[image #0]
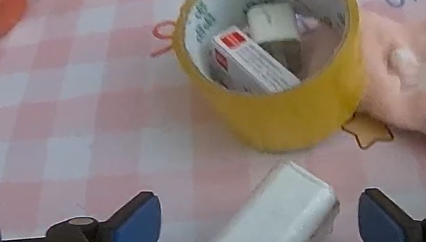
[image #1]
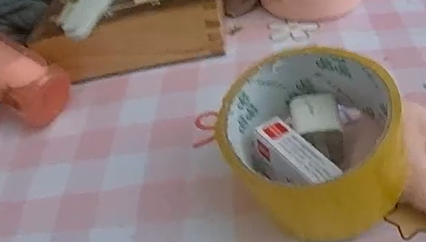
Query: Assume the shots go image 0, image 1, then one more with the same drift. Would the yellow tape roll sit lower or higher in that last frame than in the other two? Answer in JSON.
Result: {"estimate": "lower"}
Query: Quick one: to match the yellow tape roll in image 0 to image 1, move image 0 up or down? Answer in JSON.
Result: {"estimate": "down"}
